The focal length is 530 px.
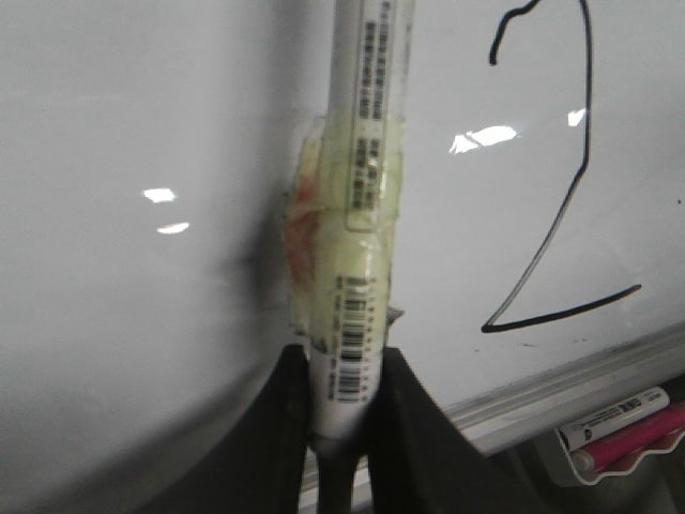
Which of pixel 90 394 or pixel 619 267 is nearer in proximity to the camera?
pixel 90 394

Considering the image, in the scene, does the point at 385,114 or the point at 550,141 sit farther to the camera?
the point at 550,141

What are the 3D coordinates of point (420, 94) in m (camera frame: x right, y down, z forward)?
(0.022, -0.040, 0.149)

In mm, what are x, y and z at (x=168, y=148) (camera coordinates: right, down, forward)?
(-38, -19, 114)

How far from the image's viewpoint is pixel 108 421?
122mm

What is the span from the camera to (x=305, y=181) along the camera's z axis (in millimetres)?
110

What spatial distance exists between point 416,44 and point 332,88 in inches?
2.21

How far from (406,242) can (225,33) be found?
76 mm

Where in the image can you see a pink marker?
[633, 433]

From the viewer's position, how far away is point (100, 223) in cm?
11.0

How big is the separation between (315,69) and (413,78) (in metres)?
0.034

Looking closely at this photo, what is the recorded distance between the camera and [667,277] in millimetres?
210

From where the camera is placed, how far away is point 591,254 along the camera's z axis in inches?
7.43

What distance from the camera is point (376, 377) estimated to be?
3.82 inches

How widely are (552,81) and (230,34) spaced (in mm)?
105

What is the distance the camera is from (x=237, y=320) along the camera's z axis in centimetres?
13.3

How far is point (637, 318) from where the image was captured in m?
0.206

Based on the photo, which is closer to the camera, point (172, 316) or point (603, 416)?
point (172, 316)
